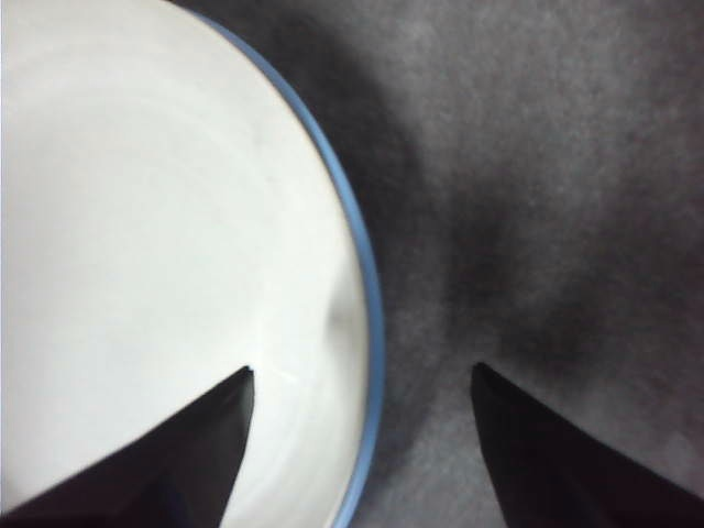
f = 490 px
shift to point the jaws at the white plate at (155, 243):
68 mm left and 19 mm up
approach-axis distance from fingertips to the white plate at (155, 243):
50 mm
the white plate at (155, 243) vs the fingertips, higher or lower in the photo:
higher
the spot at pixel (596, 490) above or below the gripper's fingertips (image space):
below
